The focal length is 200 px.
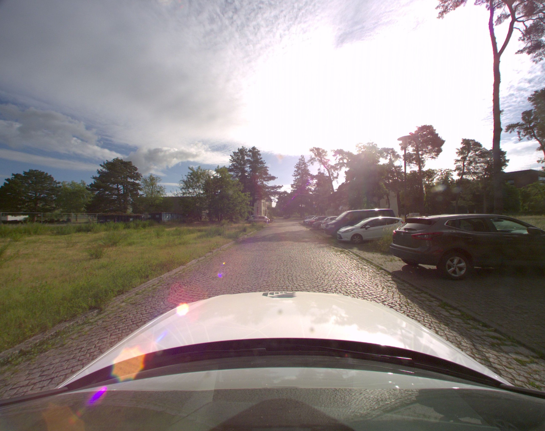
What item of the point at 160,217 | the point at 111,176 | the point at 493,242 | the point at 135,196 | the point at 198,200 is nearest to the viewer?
the point at 493,242

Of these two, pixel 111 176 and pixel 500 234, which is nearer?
pixel 500 234

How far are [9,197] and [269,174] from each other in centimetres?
7415

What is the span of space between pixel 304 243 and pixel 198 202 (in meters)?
25.9

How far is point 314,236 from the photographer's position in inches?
604

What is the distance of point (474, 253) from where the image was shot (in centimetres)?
499

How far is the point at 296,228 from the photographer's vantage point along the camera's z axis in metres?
24.6

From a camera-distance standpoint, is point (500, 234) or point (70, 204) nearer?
point (500, 234)

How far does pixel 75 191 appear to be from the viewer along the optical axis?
61.8 meters

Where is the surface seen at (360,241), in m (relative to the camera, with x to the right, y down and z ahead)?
(4.75, 1.50, 11.46)

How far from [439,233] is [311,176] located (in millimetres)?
75138

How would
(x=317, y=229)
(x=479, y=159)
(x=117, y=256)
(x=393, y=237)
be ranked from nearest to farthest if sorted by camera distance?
(x=393, y=237)
(x=117, y=256)
(x=317, y=229)
(x=479, y=159)

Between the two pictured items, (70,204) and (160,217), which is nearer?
(160,217)

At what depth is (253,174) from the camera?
58.4m

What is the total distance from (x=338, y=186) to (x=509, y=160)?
144 ft

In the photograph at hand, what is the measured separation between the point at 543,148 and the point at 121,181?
295 ft

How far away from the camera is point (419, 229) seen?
540 centimetres

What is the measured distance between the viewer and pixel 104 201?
5553cm

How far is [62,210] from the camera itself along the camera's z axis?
202 feet

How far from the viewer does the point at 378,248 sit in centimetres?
932

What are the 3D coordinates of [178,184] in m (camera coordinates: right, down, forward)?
(-17.23, -5.19, 35.77)

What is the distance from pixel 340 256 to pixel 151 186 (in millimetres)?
68377

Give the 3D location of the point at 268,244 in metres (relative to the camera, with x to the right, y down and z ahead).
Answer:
(-0.45, 1.60, 11.16)
